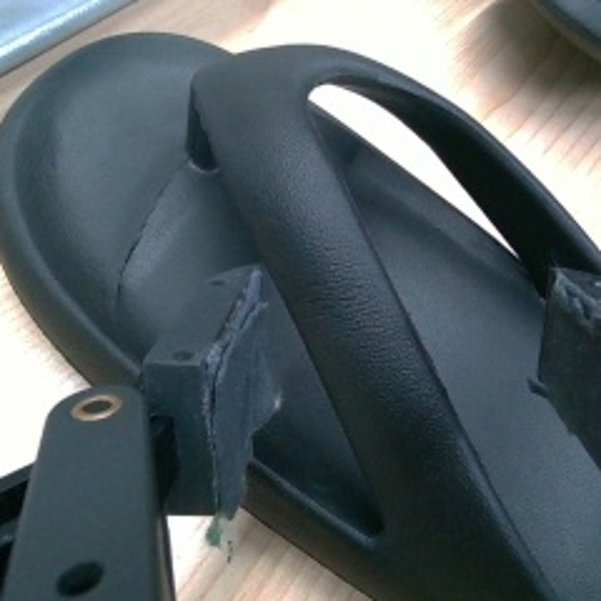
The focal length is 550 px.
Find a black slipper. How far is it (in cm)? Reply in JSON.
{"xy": [176, 176], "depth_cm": 16.7}
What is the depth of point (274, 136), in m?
0.125
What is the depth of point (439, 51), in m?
0.249
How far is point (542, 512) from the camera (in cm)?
13.9
